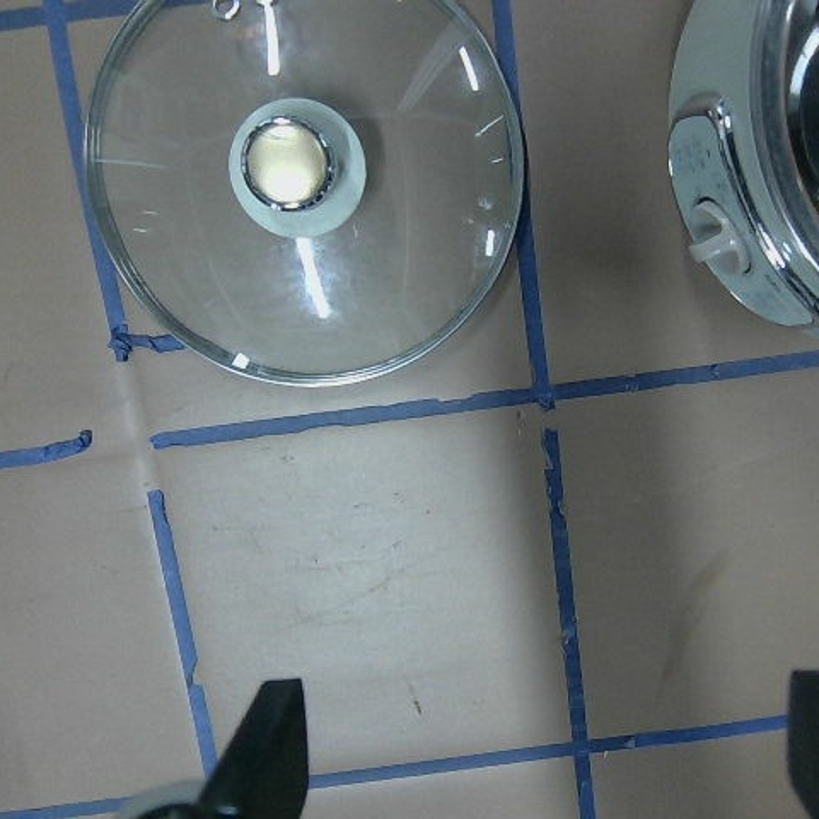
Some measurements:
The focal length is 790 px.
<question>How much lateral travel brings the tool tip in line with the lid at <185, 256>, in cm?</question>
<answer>left 17.8</answer>
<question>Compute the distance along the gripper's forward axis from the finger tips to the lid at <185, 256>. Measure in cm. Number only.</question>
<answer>29.8</answer>
